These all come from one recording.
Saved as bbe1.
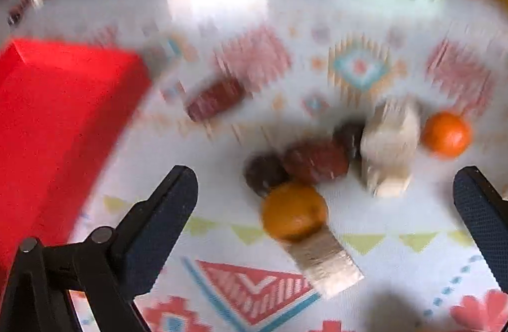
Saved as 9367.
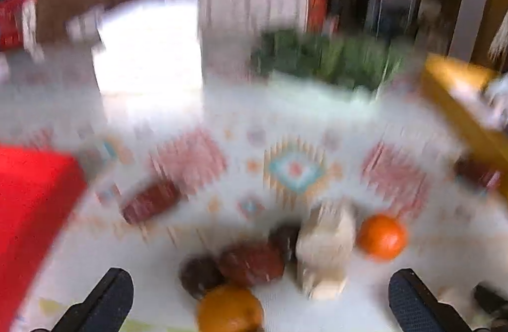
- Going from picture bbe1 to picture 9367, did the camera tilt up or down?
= up
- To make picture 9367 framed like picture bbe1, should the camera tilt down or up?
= down
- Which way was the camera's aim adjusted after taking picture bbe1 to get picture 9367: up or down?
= up
